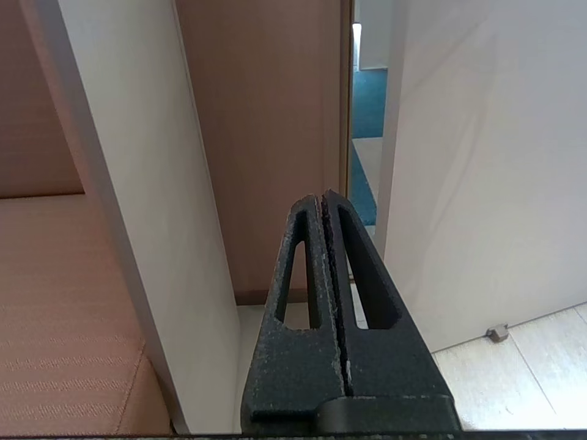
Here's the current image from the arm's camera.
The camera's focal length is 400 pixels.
From the camera's viewpoint, the farther of pixel (485, 353) and pixel (178, 139) is pixel (485, 353).
The estimated depth of the floor at (564, 354) from the camera is nine hundred millimetres.
From pixel (79, 102) to the floor at (564, 354) it is one thousand fifty-nine millimetres.
Measured from the camera, pixel (243, 128) is eight hundred eleven millimetres away.
The z-distance from the camera to pixel (147, 128) is five hundred five millimetres.
Relative to the camera, pixel (490, 360) sits at a depth of nine hundred six millimetres.
